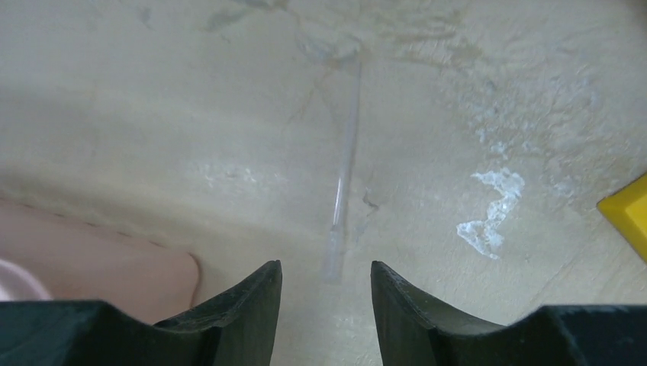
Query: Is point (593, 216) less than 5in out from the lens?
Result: no
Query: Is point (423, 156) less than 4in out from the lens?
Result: no
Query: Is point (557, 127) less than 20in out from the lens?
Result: yes
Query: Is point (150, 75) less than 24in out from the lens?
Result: yes
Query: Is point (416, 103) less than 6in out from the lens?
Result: no
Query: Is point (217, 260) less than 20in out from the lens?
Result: yes
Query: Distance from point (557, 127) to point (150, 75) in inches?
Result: ~11.7in
